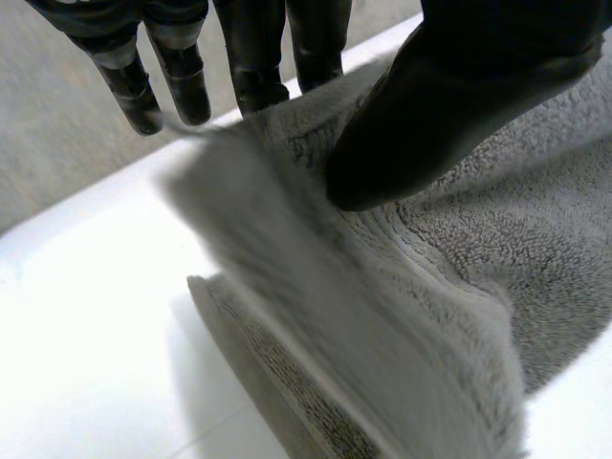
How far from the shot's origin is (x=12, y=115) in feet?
1.78

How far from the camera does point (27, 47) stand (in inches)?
20.44

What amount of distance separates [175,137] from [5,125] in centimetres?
24.0

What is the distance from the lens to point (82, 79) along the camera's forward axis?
566mm

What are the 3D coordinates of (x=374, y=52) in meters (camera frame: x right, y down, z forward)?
(0.129, -0.347, 0.716)

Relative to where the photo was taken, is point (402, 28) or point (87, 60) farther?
point (402, 28)

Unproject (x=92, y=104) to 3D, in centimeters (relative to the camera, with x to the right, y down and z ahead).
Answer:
(-33.7, -20.1, 58.5)

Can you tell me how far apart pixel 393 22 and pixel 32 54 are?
2.142 ft

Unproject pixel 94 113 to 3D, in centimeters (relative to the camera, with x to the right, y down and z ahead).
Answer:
(-33.7, -18.9, 59.0)

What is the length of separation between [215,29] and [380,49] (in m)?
0.31

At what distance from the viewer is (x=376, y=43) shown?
741 mm

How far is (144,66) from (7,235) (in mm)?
343

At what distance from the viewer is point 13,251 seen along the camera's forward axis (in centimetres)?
53.4

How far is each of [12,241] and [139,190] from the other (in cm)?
20.3

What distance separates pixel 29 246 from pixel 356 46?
67.4 cm

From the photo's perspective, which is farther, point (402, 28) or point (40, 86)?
point (402, 28)

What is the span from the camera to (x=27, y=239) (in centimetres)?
54.9

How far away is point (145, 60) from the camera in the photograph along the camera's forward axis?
23.40 inches

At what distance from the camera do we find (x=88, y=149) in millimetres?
608

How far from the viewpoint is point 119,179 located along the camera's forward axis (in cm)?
60.9
